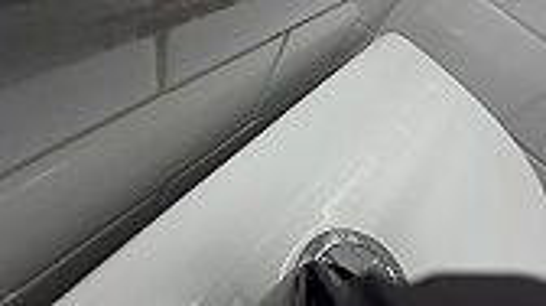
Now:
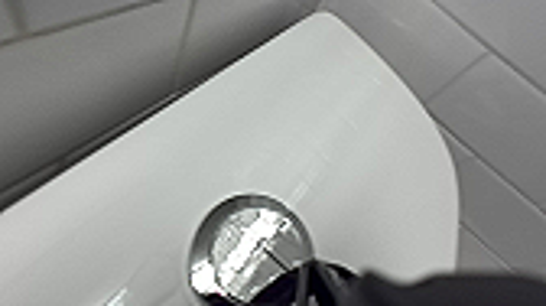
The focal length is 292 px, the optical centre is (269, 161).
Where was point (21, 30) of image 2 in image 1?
[161, 87]
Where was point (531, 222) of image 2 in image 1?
out of view
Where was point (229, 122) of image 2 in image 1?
[312, 152]
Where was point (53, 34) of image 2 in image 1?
[181, 86]
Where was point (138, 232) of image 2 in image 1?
[240, 264]
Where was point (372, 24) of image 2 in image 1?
[440, 43]
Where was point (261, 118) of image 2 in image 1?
[342, 148]
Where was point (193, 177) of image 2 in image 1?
[284, 209]
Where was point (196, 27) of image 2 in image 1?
[281, 63]
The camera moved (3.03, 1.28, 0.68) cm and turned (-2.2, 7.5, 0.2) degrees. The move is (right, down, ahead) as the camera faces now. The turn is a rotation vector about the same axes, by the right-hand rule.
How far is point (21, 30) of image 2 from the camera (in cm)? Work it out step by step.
In image 1: (161, 87)
Lens distortion: small
Corrected for the turn = (161, 87) rotated by (2.2, -7.5, -0.2) degrees = (113, 71)
Parallax in x = 113 - 21 = 92 px
Pixels from centre = 113 - 269 = -156 px
Depth = (focal length · move right - pixels from centre · move ahead) / parallax = (292 · 3.03 - (-156) · 0.68) / 92 = (884.76 - (-106.08)) / 92 = 990.84 / 92 = 10.8 cm
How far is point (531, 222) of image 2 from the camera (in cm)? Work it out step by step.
In image 1: out of view, so can't triangulate
Estimated depth ≈ 35.5 cm
